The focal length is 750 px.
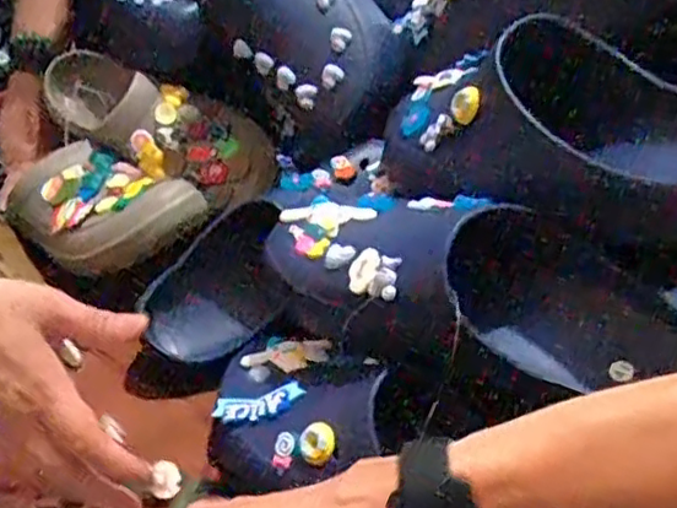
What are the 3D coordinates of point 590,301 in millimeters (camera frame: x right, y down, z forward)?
(150, 28, 445)

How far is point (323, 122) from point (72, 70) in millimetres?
309

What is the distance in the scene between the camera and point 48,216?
66.2 centimetres

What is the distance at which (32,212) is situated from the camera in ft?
2.215

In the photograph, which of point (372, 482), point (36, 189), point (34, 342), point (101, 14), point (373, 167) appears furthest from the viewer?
point (101, 14)

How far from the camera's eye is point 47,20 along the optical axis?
784 mm

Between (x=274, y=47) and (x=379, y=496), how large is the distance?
0.460m

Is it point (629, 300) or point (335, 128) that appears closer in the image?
point (629, 300)

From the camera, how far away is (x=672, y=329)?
0.429 metres

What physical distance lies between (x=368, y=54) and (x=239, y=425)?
1.034 feet

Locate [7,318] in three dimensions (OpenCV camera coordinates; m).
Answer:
(-0.182, 0.035, 0.409)

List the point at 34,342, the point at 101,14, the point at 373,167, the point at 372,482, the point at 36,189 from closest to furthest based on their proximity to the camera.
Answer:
the point at 372,482 → the point at 34,342 → the point at 373,167 → the point at 36,189 → the point at 101,14

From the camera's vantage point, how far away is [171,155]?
695mm

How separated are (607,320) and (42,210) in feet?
1.595

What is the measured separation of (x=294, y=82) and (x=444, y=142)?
17.0cm

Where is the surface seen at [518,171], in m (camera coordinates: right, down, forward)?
(0.120, -0.056, 0.502)

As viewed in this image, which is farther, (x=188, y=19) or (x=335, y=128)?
(x=188, y=19)

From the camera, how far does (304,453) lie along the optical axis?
446mm

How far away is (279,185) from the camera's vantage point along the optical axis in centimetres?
59.4

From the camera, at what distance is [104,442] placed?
41.6cm

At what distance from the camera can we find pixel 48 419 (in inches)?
16.14

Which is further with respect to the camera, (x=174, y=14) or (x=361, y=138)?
(x=174, y=14)

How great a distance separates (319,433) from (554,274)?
0.559 ft
